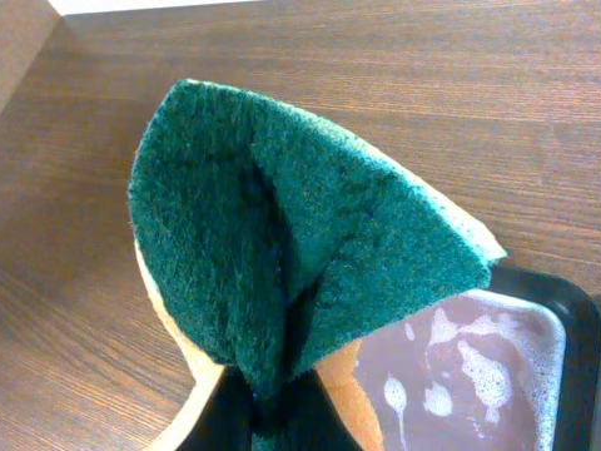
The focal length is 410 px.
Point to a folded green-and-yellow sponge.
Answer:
(286, 252)

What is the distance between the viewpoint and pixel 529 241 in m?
0.278

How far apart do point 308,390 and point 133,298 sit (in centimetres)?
31.0

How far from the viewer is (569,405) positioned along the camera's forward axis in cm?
22.3

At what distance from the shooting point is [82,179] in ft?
1.388

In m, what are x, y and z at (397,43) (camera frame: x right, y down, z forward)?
(0.089, -0.169, 0.382)

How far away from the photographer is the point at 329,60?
1.298 feet

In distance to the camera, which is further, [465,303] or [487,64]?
[487,64]

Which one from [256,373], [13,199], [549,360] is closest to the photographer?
[256,373]

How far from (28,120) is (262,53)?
1.056 feet

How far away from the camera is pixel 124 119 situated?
17.55 inches

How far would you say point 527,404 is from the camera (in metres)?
0.234

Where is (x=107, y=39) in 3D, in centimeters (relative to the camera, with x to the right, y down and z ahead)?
(-25.8, -24.8, 52.4)

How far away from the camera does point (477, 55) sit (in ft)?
1.153

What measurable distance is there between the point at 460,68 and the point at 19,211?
0.469 metres

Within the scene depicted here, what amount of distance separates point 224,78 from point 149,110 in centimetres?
9.2

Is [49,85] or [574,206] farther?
[49,85]

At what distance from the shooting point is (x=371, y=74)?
1.229 ft
